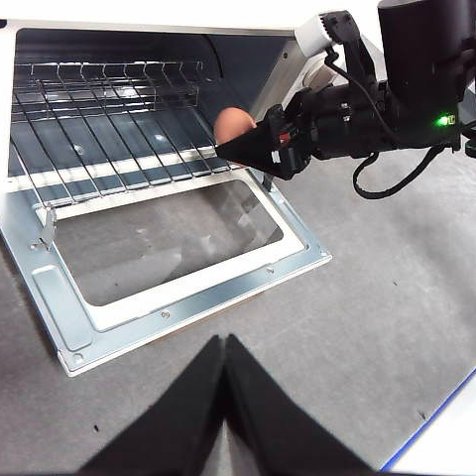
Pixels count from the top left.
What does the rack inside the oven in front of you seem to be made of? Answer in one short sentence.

The rack seems to be made of metal wire.

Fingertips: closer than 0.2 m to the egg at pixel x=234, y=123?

Nope.

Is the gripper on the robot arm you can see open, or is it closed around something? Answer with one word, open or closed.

Closed

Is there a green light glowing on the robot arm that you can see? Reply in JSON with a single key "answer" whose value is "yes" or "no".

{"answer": "yes"}

